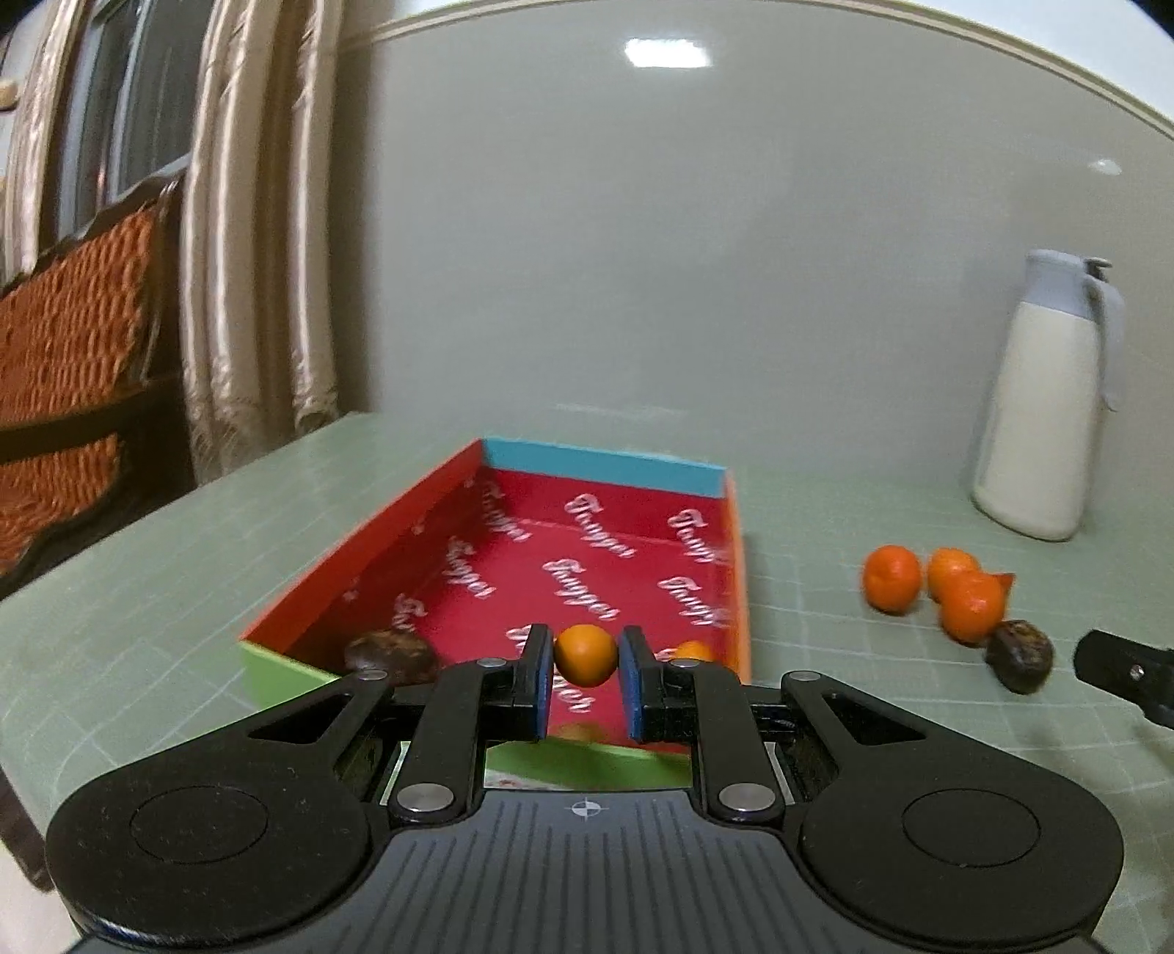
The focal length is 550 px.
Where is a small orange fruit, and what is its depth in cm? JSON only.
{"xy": [585, 655], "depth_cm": 12.9}
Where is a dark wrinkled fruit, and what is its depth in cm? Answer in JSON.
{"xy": [391, 655], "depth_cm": 20.2}
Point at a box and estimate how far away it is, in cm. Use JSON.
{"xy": [353, 580], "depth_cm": 22.7}
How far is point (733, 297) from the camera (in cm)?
52.2
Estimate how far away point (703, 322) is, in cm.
54.1
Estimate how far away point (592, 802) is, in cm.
6.1
